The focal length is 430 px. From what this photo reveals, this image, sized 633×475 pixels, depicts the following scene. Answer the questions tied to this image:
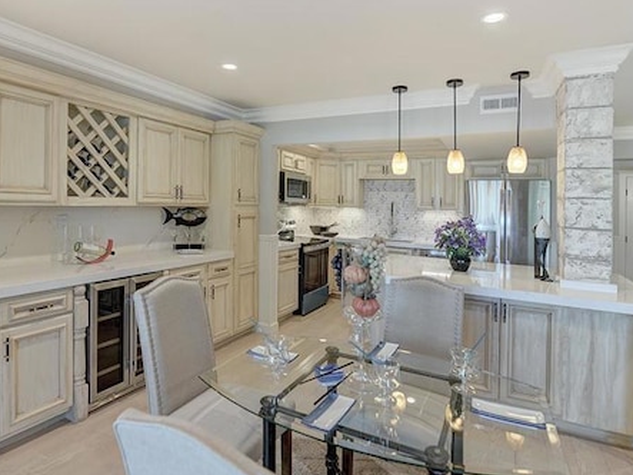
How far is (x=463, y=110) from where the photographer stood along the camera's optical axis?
3.93 meters

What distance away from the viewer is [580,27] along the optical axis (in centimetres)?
258

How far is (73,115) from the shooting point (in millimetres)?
3156

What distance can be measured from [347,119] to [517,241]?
2718 mm

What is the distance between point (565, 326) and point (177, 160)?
3.38 meters

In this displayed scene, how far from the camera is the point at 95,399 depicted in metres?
2.94

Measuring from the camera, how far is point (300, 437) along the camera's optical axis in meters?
2.75

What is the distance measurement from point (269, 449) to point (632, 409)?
2.33 metres

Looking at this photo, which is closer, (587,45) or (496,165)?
(587,45)

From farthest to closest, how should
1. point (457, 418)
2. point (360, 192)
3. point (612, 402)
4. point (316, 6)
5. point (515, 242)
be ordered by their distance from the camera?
1. point (360, 192)
2. point (515, 242)
3. point (612, 402)
4. point (316, 6)
5. point (457, 418)

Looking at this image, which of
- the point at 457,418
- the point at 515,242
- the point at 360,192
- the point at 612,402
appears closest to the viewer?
the point at 457,418

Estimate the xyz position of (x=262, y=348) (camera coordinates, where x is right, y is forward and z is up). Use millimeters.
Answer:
(-286, 2230, -575)

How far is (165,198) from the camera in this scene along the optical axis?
3.91 metres

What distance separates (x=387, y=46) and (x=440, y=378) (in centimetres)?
208

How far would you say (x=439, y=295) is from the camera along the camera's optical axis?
248 centimetres

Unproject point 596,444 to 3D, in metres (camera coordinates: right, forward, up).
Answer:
(1.75, 2.81, -1.30)

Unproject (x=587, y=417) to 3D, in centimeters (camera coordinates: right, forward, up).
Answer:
(170, 282, -113)

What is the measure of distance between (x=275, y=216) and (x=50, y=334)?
8.53ft

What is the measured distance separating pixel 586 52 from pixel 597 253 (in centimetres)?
131

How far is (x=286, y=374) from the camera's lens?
6.60 feet

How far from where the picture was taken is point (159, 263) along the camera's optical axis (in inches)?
135

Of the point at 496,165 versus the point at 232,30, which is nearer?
the point at 232,30

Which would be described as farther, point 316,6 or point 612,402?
point 612,402
